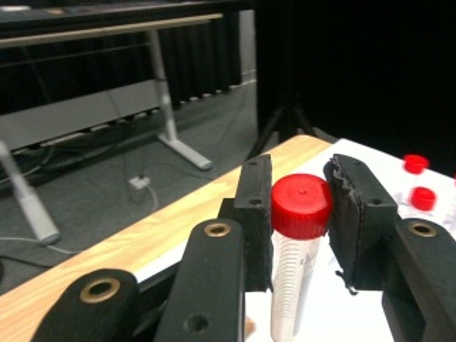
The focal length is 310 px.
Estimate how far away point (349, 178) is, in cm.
8.4
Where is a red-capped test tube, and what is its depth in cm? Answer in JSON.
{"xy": [302, 205], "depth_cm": 8.5}
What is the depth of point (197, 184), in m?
1.507
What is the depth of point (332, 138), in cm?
144.1
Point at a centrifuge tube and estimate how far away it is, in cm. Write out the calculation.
Location: (422, 200)
Edges: (409, 201), (433, 204)
Size in the image = sqrt((433 - 409)**2 + (204 - 201)**2) = 24 px
Physical size ~ 1.9 cm
Distance from the camera = focal length * physical size / size in the image = 310 * 1.9 / 24 = 24.5 cm
